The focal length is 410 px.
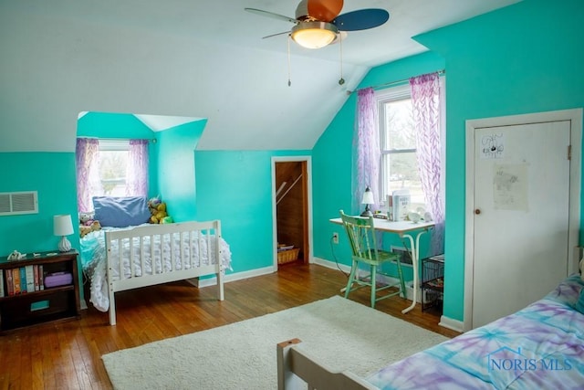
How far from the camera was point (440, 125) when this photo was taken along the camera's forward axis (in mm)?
3742

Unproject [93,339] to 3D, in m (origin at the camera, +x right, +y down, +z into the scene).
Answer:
(-1.62, 1.18, 3.31)

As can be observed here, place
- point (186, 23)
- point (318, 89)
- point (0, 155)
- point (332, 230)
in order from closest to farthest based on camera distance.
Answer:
1. point (186, 23)
2. point (0, 155)
3. point (318, 89)
4. point (332, 230)

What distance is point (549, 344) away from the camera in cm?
163

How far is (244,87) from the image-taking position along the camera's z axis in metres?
4.05

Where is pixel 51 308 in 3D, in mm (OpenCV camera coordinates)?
(-2253, 1060, 3795)

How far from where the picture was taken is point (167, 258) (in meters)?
3.96

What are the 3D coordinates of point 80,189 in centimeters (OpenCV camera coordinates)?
(-278, -7, 534)

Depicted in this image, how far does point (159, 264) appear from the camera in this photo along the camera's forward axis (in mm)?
3902

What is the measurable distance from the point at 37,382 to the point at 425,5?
3.58m

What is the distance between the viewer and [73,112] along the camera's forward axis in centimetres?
357

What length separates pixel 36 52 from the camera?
2.97 meters

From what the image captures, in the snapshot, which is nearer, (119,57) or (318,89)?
(119,57)

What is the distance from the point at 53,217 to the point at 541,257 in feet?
13.6

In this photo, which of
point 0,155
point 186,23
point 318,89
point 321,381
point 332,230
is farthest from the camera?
point 332,230

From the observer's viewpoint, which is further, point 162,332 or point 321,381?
point 162,332

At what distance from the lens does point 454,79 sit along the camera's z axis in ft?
10.5

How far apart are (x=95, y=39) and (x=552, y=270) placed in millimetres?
3616

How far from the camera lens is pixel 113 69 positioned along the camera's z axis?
10.9 ft

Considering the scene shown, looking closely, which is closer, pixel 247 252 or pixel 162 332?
pixel 162 332

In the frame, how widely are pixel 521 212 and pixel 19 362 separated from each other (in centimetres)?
374

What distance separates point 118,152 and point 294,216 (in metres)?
2.70

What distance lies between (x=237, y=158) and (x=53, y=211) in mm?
2022
